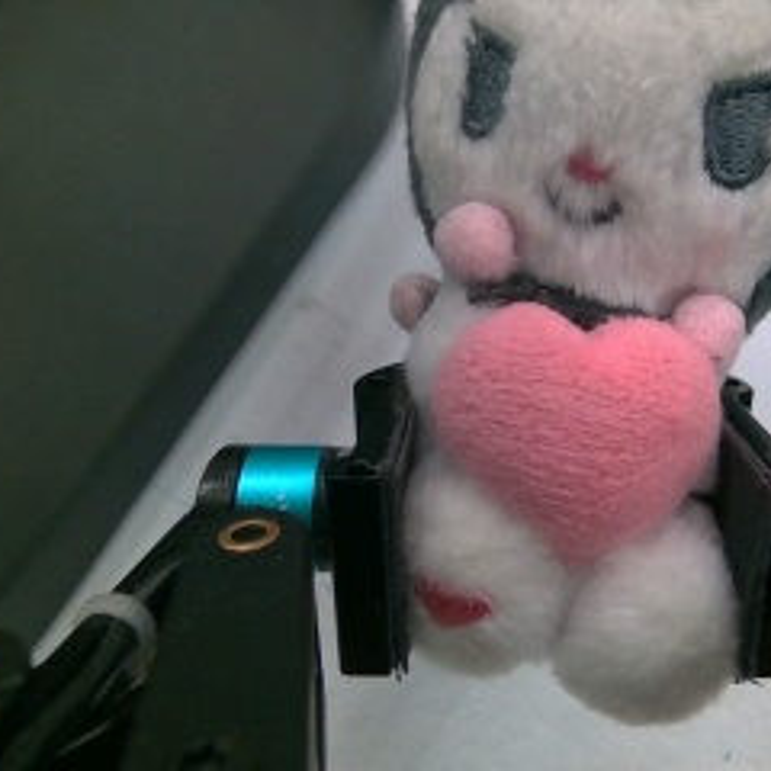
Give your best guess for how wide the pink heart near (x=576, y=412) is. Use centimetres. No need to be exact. 3 centimetres.
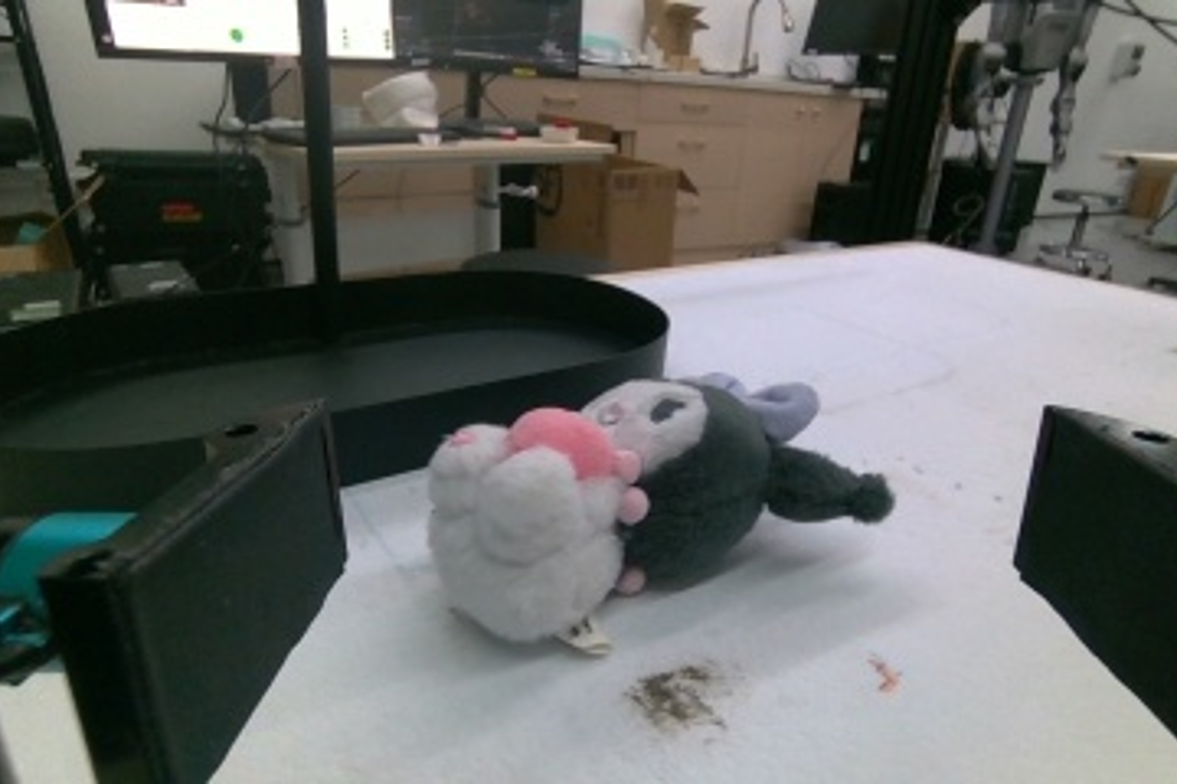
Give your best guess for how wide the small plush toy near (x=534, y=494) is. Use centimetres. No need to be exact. 5 centimetres.
